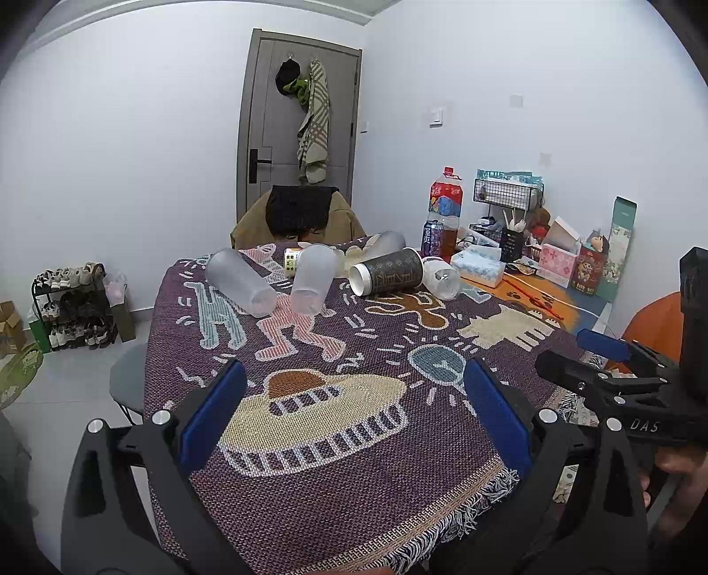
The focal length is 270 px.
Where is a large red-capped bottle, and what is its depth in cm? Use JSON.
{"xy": [445, 208], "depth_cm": 83.4}
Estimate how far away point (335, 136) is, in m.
1.866
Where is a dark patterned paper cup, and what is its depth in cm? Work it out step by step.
Position in the image: (387, 271)
Opposite edges: (351, 287), (422, 264)
Span in pixels = √((422 - 351)² + (287 - 264)²) = 75 px
Real span ≈ 15.2 cm
Depth = focal length × real span / span in pixels = 270 × 15.2 / 75 = 54.7 cm
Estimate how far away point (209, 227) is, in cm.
165.7
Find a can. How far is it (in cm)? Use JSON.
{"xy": [432, 239], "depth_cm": 81.9}
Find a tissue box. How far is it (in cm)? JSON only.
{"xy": [480, 266], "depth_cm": 66.2}
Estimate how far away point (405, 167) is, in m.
1.566
